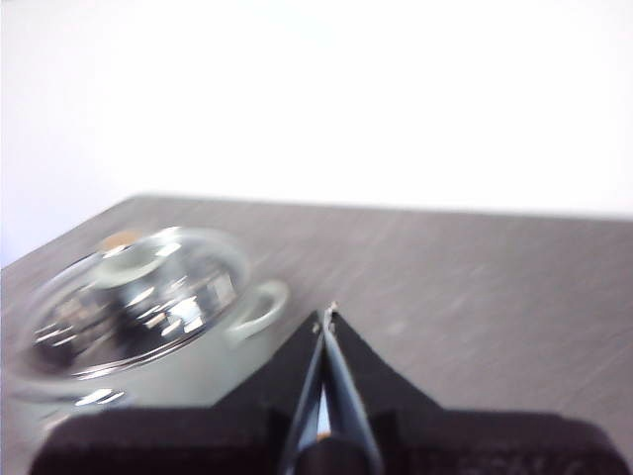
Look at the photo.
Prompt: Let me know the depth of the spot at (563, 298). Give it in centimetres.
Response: about 55.0 cm

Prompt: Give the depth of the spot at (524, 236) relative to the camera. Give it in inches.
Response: about 26.9 in

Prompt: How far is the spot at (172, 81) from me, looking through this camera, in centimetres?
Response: about 89.9 cm

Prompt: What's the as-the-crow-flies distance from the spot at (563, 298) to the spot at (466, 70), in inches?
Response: about 14.2 in

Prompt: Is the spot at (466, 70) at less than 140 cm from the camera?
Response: yes

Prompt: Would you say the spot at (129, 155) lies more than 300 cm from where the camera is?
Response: no

